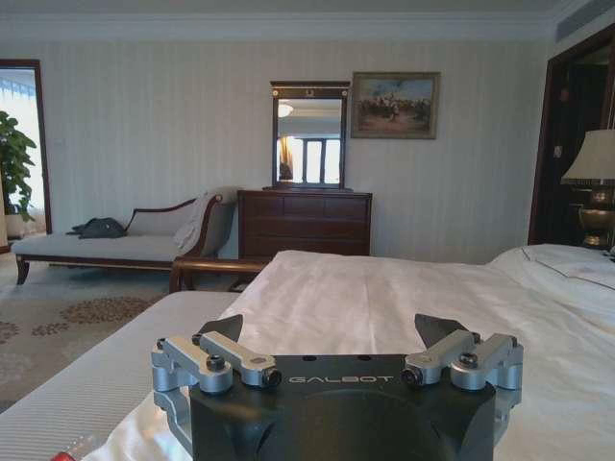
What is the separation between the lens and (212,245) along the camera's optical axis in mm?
3285

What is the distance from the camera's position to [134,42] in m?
3.601

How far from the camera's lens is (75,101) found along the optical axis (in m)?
3.714

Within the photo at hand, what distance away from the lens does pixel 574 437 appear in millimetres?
574

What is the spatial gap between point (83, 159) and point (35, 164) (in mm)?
1562

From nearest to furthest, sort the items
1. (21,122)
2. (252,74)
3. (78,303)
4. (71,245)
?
(78,303), (71,245), (252,74), (21,122)

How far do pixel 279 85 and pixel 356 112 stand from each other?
75.6cm

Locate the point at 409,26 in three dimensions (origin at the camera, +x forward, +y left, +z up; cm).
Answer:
(343.2, -90.9, 190.3)

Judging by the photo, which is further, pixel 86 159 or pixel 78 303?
pixel 86 159

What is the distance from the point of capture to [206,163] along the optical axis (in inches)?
146.44

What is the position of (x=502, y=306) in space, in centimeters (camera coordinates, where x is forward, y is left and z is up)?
(110.3, -56.1, -21.0)

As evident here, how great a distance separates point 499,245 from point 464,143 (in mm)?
1033

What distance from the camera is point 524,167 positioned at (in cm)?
353.0

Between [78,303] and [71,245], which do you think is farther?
[71,245]

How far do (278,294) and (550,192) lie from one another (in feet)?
10.534

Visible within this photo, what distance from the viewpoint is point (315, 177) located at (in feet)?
11.957

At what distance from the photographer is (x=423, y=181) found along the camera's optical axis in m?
3.616
